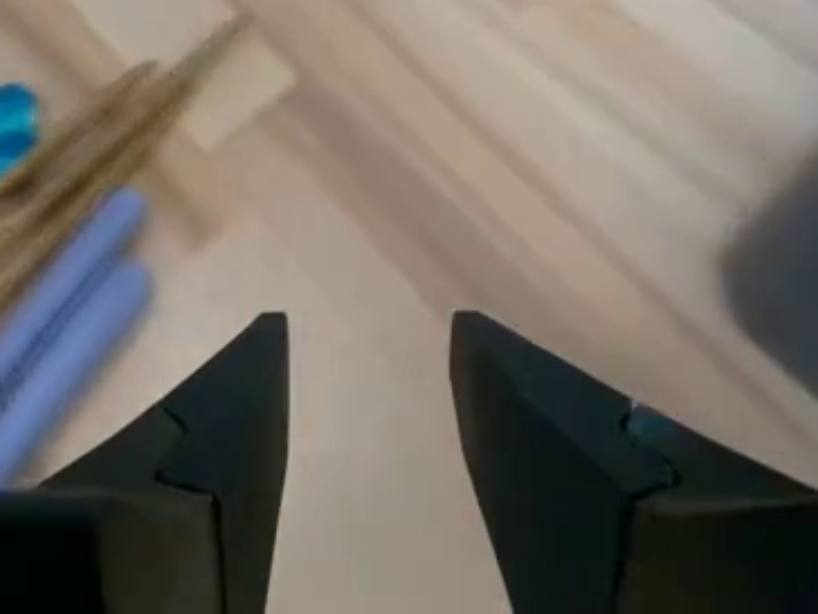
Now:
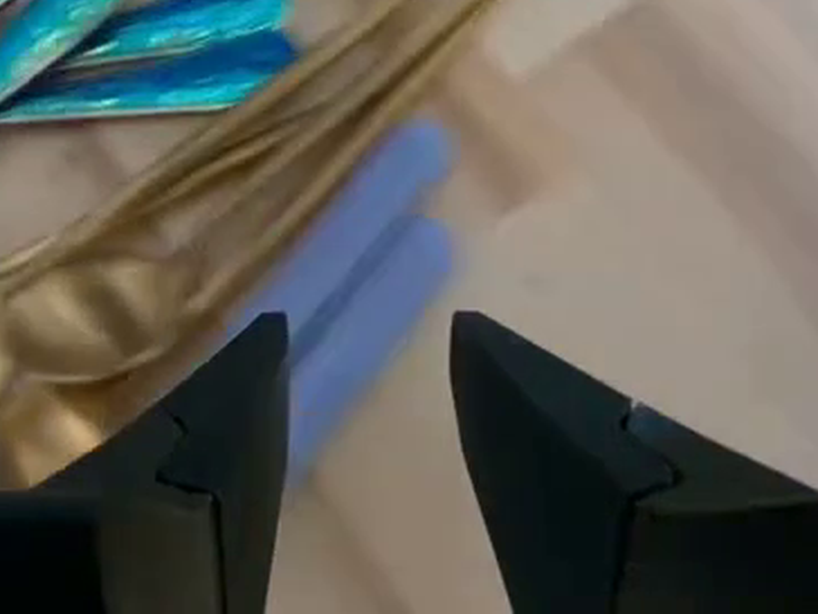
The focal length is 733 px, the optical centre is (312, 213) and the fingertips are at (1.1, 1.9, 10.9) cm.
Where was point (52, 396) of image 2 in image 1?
out of view
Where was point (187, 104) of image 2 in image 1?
out of view
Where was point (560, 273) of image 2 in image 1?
[235, 295]
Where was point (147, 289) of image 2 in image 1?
out of view
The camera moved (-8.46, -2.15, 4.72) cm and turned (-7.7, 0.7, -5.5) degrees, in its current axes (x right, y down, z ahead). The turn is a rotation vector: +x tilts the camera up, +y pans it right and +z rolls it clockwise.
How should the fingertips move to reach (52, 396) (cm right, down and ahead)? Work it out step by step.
Same point in image 1: out of view, so can't triangulate
Estimated depth ≈ 15.9 cm
Right of the camera = (x - centre x) · depth / focal length = (52 - 312) · 15.9 / 733 = -5.6 cm
Down from the camera = (y - centre y) · depth / focal length = (396 - 213) · 15.9 / 733 = 4.0 cm
Offset = (right, down, depth) - fingertips = (-5.6, 4.0, 15.9) - (1.1, 1.9, 10.9) = (-6.7, 2.1, 5.0) cm
Between the fingers? no
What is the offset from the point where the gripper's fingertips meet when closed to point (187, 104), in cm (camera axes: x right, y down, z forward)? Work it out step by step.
Same point in image 1: out of view, so can't triangulate
Estimated depth ≈ 18.4 cm
Right of the camera = (x - centre x) · depth / focal length = (187 - 312) · 18.4 / 733 = -3.1 cm
Down from the camera = (y - centre y) · depth / focal length = (104 - 213) · 18.4 / 733 = -2.7 cm
Offset = (right, down, depth) - fingertips = (-3.1, -2.7, 18.4) - (1.1, 1.9, 10.9) = (-4.2, -4.6, 7.5) cm
Between the fingers? no
